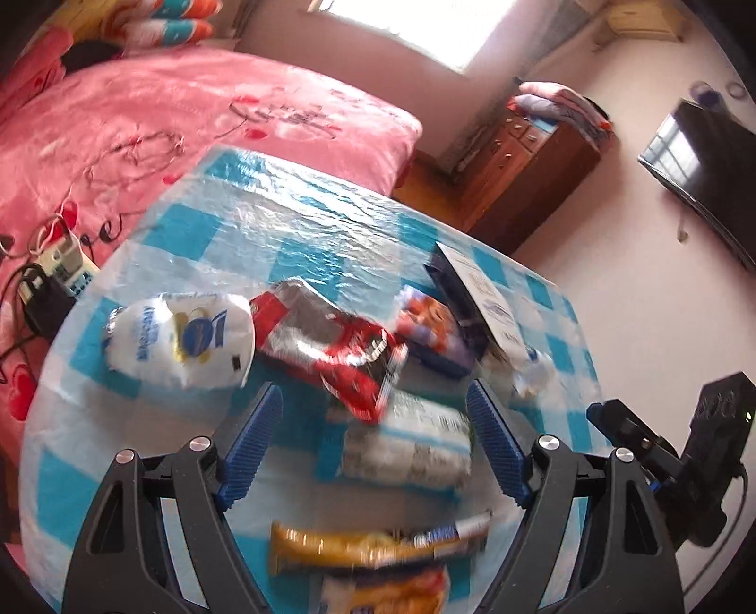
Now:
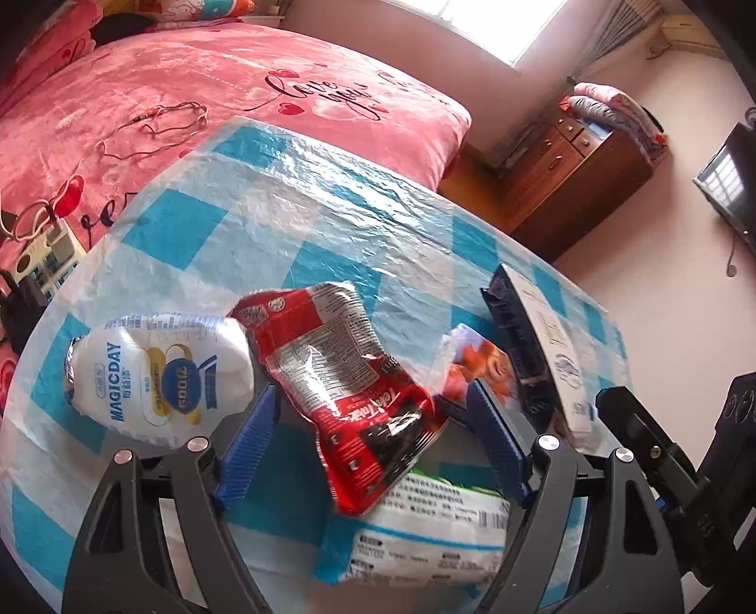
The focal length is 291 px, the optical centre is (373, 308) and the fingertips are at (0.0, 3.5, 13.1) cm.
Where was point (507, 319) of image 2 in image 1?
[444, 281]
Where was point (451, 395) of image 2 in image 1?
[404, 331]
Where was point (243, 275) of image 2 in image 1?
[243, 262]
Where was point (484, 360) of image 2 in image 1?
[426, 308]
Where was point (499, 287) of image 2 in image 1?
[437, 260]
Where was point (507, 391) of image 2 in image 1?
[448, 330]
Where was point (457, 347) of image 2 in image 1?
[404, 300]
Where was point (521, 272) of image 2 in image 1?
[458, 250]
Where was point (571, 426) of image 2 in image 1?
[505, 351]
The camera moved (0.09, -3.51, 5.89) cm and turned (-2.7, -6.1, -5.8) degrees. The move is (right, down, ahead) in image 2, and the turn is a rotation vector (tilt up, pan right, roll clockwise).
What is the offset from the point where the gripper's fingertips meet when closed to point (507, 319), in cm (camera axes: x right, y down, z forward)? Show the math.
Match in image 1: (444, 281)
Lens distortion: small
Corrected for the turn = (444, 281) rotated by (2.7, 6.1, 5.8) degrees = (481, 275)
Disparity in y = 275 − 319 = -44 px
Pixels from centre = 275 − 308 = -33 px
Depth = (focal length × move down − pixels from centre × move ahead) / disparity = (291 × (-3.51) − (-33) × 5.89) / (-44) = (-1021.41 − (-194.37)) / (-44) = -827.04 / (-44) = 18.8 cm
Right of the camera ≈ 9.4 cm
Down from the camera ≈ 0.7 cm
From the fingertips = (right, down, depth) − fingertips = (9.4, 0.7, 18.8) − (0.0, 3.5, 13.1) = (9.4, -2.8, 5.7) cm
Is that point where the fingertips would close? no
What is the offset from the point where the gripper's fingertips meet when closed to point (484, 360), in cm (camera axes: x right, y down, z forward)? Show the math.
Match in image 1: (426, 308)
Lens distortion: small
Corrected for the turn = (426, 308) rotated by (2.7, 6.1, 5.8) degrees = (459, 301)
Disparity in y = 301 − 360 = -59 px
Pixels from centre = 301 − 308 = -7 px
Depth = (focal length × move down − pixels from centre × move ahead) / disparity = (291 × (-3.51) − (-7) × 5.89) / (-59) = (-1021.41 − (-41.23)) / (-59) = -980.18 / (-59) = 16.6 cm
Right of the camera ≈ 6.8 cm
Down from the camera ≈ 3.1 cm
From the fingertips = (right, down, depth) − fingertips = (6.8, 3.1, 16.6) − (0.0, 3.5, 13.1) = (6.8, -0.4, 3.5) cm
Is that point where the fingertips would close? no
